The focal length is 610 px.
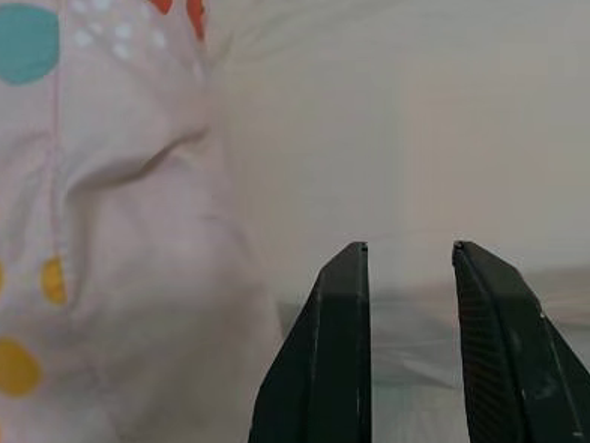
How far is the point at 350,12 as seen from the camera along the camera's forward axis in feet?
0.93

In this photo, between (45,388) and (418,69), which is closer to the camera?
(45,388)

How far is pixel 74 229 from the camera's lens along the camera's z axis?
0.17 m

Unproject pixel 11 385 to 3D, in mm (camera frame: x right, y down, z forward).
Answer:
(-73, 42, 167)

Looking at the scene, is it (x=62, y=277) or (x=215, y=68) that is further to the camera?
(x=215, y=68)

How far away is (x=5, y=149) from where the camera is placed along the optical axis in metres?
0.18

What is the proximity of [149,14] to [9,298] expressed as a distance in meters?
0.10

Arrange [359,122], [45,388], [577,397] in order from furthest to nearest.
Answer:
[359,122] → [45,388] → [577,397]

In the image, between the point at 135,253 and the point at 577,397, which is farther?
the point at 135,253

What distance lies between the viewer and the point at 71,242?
0.17 metres

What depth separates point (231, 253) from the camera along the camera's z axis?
20.5 cm

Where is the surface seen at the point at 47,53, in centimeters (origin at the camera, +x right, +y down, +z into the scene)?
(-7.4, -5.0, 18.7)

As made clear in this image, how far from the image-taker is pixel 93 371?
0.556ft

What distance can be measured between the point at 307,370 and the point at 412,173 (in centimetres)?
18.0

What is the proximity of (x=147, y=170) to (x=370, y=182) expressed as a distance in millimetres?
97

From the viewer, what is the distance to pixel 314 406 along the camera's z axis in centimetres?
7.3

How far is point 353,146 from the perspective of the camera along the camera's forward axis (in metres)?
0.26

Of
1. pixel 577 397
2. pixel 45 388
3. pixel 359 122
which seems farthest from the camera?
pixel 359 122

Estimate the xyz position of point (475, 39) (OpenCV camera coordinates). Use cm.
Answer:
(8.2, -8.3, 26.6)

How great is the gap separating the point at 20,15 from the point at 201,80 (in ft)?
0.20

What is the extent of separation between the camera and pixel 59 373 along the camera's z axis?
0.548ft

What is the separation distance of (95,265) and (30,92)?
54mm

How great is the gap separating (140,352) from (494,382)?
11.9cm
